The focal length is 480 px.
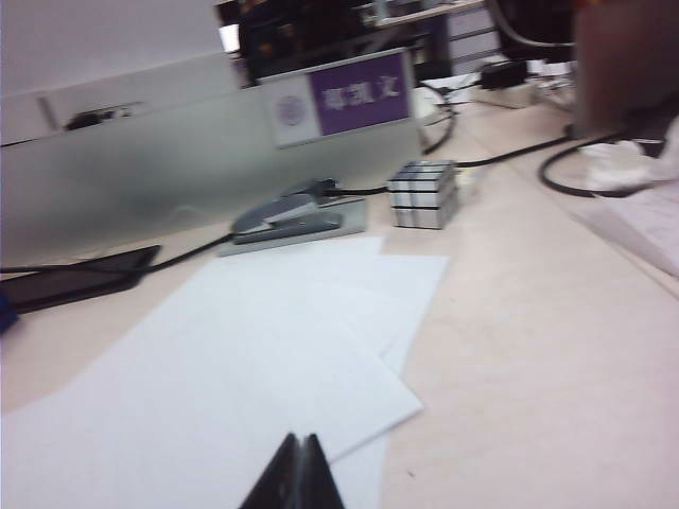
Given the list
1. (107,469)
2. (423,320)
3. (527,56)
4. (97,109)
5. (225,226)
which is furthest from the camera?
(527,56)

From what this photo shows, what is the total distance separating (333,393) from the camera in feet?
1.088

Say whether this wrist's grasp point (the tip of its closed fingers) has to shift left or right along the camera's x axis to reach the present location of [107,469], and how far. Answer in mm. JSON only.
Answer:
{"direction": "left", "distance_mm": 146}

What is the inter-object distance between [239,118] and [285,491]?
1.937 feet

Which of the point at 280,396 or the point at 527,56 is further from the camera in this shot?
the point at 527,56

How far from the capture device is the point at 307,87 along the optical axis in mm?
600

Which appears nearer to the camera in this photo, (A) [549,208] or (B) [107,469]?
(B) [107,469]

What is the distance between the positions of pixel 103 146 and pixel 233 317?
0.346 m

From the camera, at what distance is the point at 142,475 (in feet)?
1.000

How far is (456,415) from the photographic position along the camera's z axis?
294 millimetres

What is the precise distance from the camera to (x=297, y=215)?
22.76 inches

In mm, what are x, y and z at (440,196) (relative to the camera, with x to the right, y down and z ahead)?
(100, -59, 505)

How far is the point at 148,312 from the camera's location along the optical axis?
0.494 m

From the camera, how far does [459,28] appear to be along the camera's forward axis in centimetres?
307.6

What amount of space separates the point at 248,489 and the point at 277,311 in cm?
18.3

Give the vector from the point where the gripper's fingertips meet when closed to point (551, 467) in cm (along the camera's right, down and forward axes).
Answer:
(11.6, 7.4, 15.6)

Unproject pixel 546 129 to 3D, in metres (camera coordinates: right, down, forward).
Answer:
(0.303, -0.185, 0.730)

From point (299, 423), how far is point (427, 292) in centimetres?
16.3

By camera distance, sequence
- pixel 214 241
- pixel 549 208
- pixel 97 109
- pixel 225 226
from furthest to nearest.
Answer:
1. pixel 97 109
2. pixel 225 226
3. pixel 214 241
4. pixel 549 208

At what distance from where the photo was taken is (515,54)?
0.870 m

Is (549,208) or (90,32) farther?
(90,32)

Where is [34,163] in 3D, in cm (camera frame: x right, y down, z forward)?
(-41.1, -11.8, 64.1)

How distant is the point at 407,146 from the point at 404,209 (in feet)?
0.498

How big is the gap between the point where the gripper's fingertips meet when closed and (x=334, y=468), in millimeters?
202

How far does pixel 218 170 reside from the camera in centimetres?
65.2

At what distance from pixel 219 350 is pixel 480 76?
75.0 cm

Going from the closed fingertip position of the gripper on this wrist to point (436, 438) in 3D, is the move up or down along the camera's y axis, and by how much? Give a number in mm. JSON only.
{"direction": "down", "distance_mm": 71}
